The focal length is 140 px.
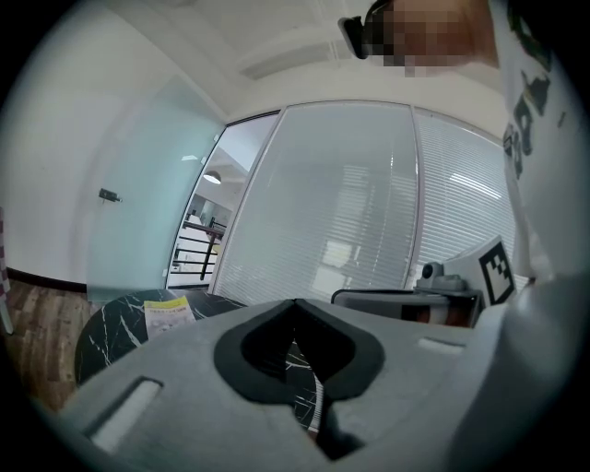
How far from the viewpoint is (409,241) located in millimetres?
563

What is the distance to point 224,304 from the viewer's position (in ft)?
2.13

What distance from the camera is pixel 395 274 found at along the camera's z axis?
0.56m

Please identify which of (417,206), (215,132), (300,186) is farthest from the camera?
(215,132)

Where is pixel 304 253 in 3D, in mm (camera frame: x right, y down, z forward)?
(47, 98, 732)

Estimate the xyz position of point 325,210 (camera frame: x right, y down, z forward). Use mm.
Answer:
(164, -131, 742)

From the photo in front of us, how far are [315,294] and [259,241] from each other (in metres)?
0.45

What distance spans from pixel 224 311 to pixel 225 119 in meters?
2.15

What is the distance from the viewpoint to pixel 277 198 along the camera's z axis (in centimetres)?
86.9

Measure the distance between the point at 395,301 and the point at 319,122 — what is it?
124.5 cm

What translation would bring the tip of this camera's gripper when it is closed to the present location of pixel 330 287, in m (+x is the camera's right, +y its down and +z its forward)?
(0.163, 0.206, 0.540)

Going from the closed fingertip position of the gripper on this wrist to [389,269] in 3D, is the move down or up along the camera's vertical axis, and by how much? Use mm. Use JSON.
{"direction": "down", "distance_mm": 111}

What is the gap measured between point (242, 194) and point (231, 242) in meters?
0.36

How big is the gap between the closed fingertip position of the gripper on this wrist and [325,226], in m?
0.64

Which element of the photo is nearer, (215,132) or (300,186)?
(300,186)

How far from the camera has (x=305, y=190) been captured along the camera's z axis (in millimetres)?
811

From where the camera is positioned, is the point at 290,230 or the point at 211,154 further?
the point at 211,154

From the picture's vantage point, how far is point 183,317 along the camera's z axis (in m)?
0.40

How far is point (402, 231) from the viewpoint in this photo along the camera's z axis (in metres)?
0.58

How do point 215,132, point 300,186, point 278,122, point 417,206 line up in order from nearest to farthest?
point 417,206 → point 300,186 → point 278,122 → point 215,132

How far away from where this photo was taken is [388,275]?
1.867ft

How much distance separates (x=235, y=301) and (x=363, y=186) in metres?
0.97

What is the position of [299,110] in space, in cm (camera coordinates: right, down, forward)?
(3.1, -113.9, 102.1)

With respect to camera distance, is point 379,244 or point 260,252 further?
point 260,252

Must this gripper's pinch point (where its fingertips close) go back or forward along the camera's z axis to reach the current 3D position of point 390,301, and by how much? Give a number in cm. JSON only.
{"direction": "back", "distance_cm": 3.1}

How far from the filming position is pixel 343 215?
70.4 centimetres

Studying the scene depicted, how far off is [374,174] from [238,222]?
922 mm
